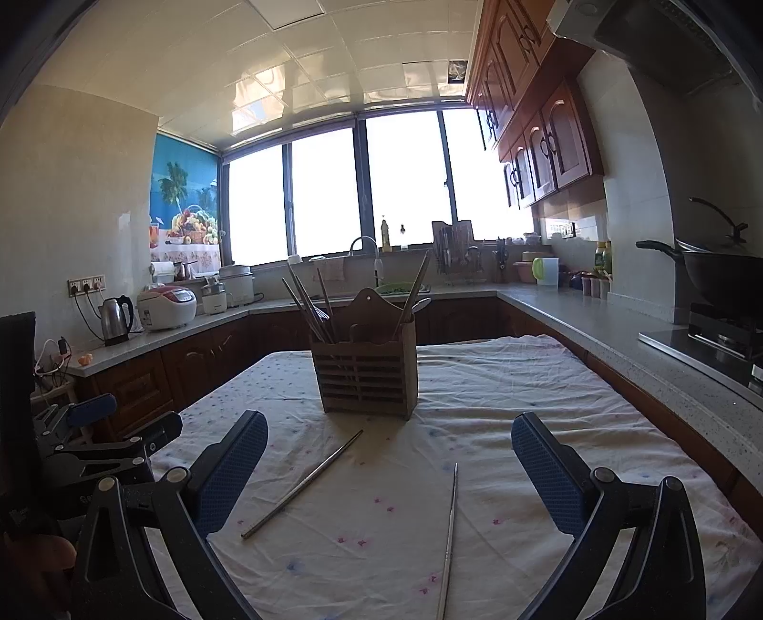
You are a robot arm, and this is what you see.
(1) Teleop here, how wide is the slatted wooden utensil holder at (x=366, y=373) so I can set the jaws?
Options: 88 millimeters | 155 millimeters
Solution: 155 millimeters
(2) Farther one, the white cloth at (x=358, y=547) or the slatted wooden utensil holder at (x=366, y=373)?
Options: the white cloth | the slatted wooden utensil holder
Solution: the slatted wooden utensil holder
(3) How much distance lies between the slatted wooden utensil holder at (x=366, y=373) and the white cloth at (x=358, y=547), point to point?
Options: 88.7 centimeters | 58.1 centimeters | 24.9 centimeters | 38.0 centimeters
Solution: 24.9 centimeters
